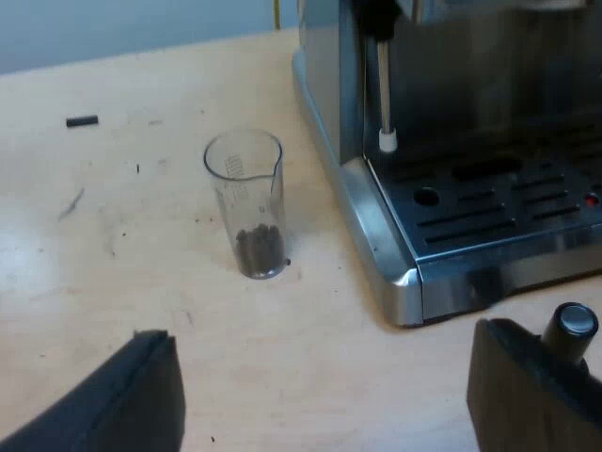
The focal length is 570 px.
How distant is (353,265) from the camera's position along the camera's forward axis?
0.451 m

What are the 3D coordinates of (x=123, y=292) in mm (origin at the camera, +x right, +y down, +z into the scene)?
(-143, 40, 444)

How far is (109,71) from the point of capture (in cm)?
64.7

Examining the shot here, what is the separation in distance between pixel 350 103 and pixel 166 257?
0.628 ft

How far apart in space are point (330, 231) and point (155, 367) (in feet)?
1.236

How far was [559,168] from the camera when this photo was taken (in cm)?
43.3

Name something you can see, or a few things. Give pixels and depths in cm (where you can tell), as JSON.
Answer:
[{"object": "espresso machine", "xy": [451, 141], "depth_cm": 45.7}, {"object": "clear measuring glass", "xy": [245, 202]}, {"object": "steam wand", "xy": [384, 94], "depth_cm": 38.7}, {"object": "drip tray", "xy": [508, 213], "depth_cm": 40.4}, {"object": "black-knobbed tamper", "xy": [571, 325], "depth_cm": 32.7}]

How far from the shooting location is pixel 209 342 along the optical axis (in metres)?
0.411

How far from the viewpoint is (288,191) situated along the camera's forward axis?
508mm

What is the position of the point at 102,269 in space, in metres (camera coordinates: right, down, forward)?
(-0.165, 0.024, 0.460)

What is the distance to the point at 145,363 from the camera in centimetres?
9.9

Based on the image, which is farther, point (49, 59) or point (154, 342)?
point (49, 59)

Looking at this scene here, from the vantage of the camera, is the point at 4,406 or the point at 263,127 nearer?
the point at 4,406

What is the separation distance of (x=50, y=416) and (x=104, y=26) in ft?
3.584

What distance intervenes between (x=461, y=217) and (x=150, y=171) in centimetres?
29.1

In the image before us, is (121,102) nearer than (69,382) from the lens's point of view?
No

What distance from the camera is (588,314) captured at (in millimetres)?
331

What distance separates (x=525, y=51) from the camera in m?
0.415
